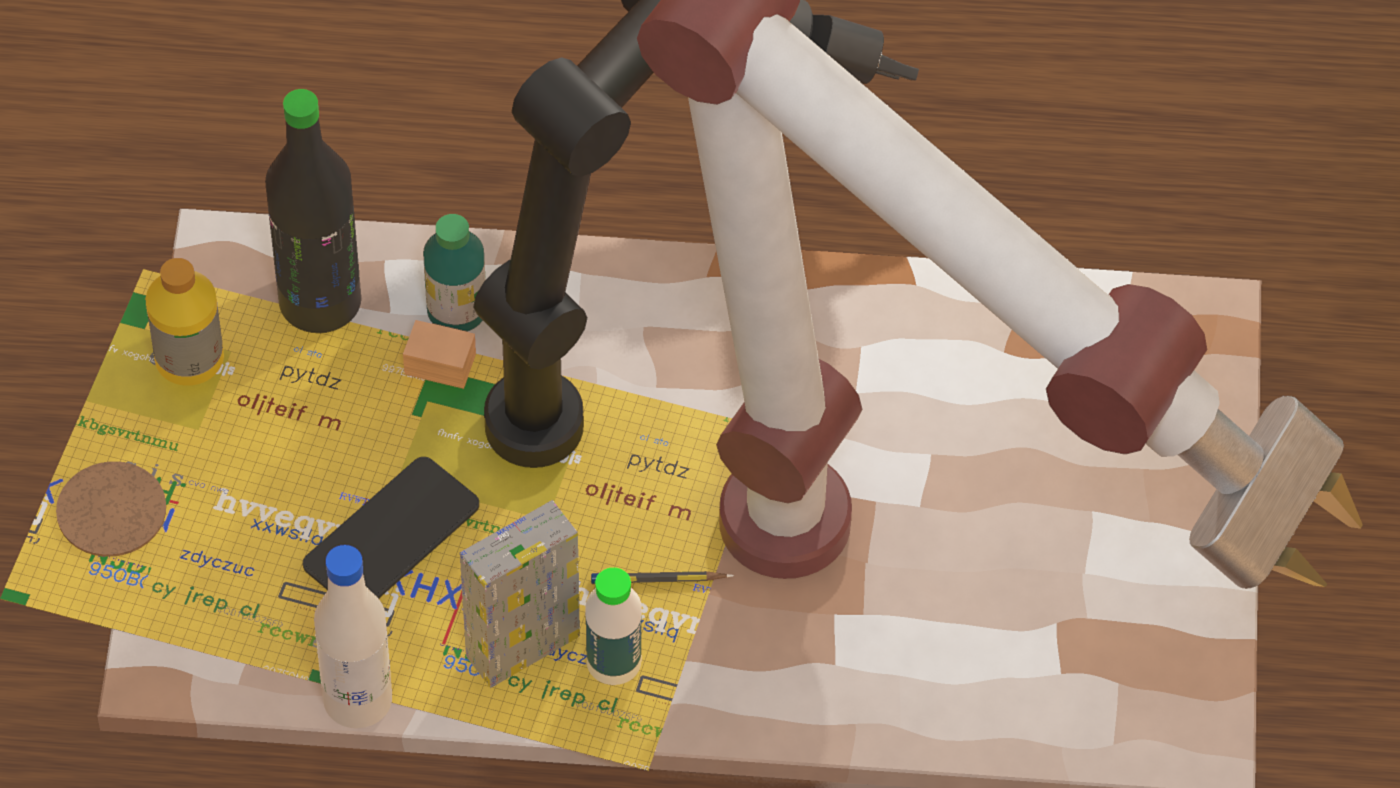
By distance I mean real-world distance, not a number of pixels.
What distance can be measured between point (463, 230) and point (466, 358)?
12.1 centimetres

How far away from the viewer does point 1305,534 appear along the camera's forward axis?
4.987 metres

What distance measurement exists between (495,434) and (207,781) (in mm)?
701

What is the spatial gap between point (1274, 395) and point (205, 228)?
1.244 m

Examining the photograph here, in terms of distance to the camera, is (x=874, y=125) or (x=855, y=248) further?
(x=855, y=248)

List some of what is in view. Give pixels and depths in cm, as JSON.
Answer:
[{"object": "bottle", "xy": [312, 224], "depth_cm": 424.5}]

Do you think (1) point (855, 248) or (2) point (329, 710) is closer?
(2) point (329, 710)

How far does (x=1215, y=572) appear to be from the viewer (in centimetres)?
426.1

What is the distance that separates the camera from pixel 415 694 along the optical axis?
13.729 feet

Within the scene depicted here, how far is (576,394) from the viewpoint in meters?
4.314

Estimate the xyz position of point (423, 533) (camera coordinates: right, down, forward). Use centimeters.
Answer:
(-24.5, 12.3, 426.4)

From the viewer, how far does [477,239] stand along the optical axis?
4.331 m

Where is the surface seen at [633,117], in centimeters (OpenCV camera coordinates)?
(-7.3, -30.2, 526.9)

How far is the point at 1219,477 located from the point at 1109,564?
52.3 cm

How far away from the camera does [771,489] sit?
4.144 metres

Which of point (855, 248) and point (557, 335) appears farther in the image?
point (855, 248)

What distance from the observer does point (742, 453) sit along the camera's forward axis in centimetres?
412.5

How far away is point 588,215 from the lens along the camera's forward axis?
5197mm
